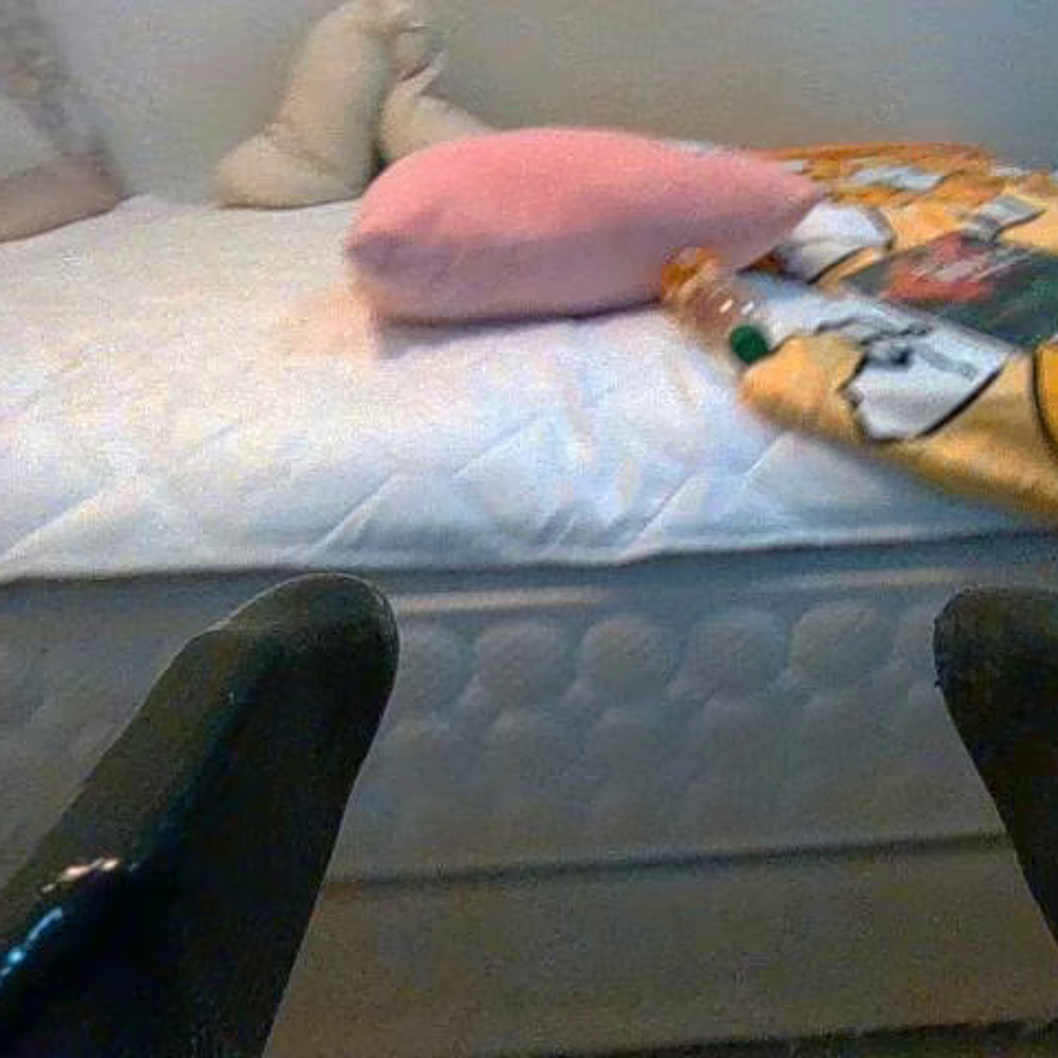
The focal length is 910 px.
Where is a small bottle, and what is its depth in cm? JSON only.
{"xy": [702, 292], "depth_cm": 66.4}
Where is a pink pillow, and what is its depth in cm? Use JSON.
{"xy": [534, 221], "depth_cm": 67.1}
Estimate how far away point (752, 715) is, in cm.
56.4
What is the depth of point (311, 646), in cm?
7.9
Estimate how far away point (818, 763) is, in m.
0.584
